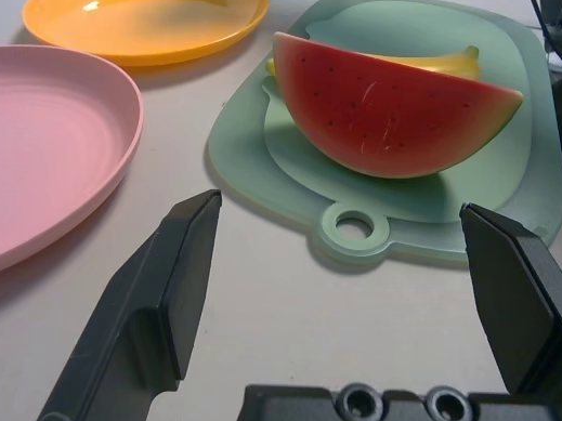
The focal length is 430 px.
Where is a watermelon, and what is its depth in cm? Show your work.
Pixel: (386, 118)
Opposite edges: (282, 93), (487, 143)
Size in the image = √((487 − 282)² + (143 − 93)²) = 211 px
Physical size ≈ 11.6 cm
Depth = focal length × physical size / size in the image = 430 × 11.6 / 211 = 23.6 cm
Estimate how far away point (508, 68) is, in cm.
34.6
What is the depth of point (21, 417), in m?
0.159
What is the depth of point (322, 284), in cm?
20.6
